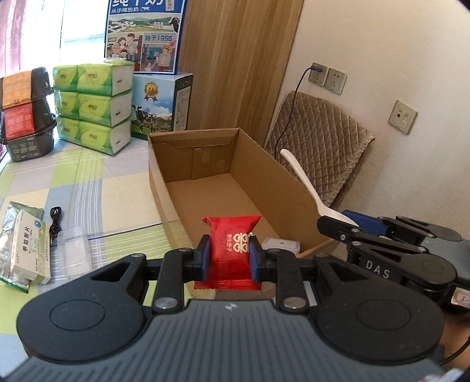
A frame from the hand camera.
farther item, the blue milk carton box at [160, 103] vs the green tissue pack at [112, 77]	The blue milk carton box.
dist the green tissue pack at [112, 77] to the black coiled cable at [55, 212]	0.329 metres.
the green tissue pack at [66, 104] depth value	0.473 metres.
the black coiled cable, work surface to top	0.016 metres.
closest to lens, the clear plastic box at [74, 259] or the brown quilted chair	The clear plastic box.
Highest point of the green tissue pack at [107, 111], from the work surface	0.158 metres.
